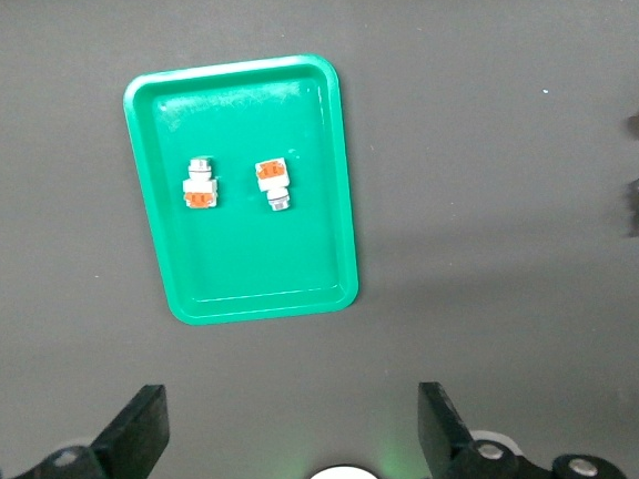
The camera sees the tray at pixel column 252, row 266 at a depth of 60.7 centimetres.
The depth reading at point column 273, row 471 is 69.8 centimetres.
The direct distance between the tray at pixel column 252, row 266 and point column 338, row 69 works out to 28.5 centimetres.
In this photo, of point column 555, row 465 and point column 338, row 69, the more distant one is point column 338, row 69.
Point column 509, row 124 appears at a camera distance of 55.5 centimetres.
